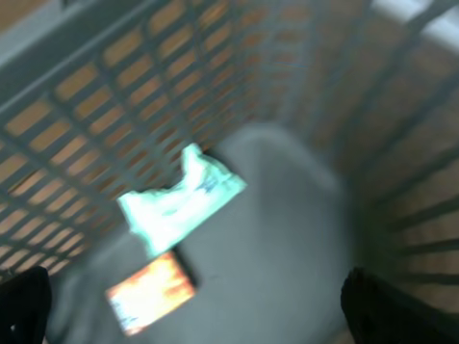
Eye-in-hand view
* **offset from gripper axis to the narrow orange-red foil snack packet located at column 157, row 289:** left by 3.7 centimetres, down by 17.0 centimetres
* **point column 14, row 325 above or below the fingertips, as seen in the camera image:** below
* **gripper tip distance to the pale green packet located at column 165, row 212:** 23.8 centimetres
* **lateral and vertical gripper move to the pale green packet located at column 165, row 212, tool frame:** left by 3.0 centimetres, down by 11.0 centimetres
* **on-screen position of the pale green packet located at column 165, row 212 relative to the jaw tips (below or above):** above
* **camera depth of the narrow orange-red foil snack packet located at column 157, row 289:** 31.4 centimetres
